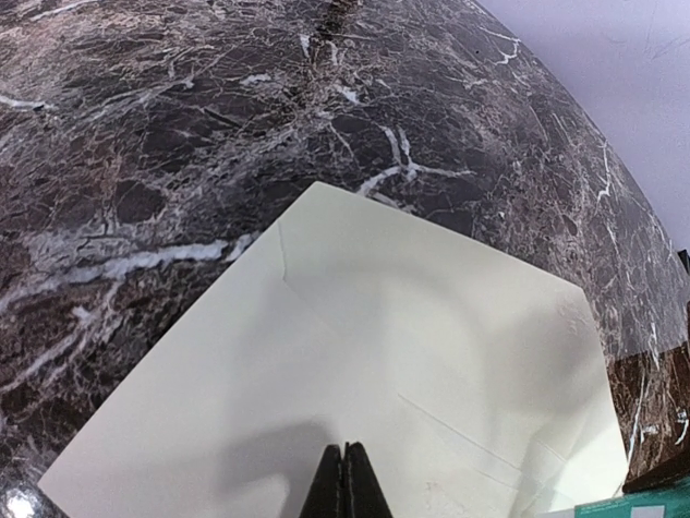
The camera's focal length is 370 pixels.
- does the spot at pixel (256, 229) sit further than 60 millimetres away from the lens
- Yes.
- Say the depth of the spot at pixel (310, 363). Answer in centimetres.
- 10.7 centimetres.
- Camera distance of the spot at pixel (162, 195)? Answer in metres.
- 0.108 metres.
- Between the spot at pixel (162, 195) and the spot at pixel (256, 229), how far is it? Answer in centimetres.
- 3.3 centimetres.
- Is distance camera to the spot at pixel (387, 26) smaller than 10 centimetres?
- No.
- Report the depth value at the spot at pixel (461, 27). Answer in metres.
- 0.306 metres.
